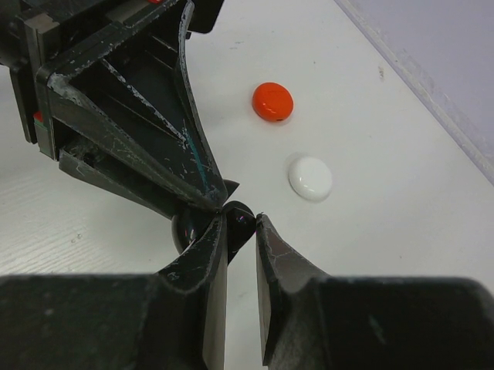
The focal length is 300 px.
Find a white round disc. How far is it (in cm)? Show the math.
Position in the image: (309, 175)
Opposite edges: (310, 156), (310, 200)
Apparent size = 200 - 156 = 44 px
Physical size ≈ 4.7 cm
Distance = focal length * physical size / apparent size = 300 * 4.7 / 44 = 32.0 cm
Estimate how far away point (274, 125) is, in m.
0.349
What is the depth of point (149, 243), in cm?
24.9
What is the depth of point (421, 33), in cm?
44.2
